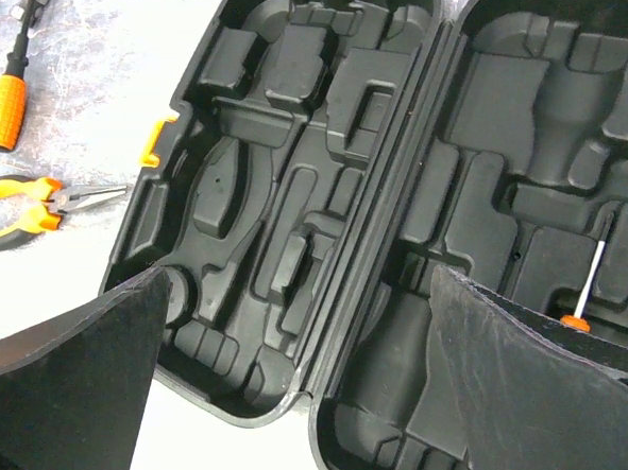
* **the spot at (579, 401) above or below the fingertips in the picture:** below
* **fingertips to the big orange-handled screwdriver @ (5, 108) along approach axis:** 23.3 centimeters
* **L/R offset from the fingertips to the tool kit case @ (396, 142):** 4.7 centimeters to the right
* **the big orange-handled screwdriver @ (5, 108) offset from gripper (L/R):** 24.7 centimeters to the left
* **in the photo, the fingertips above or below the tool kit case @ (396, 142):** below
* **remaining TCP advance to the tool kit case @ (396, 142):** 9.3 centimeters
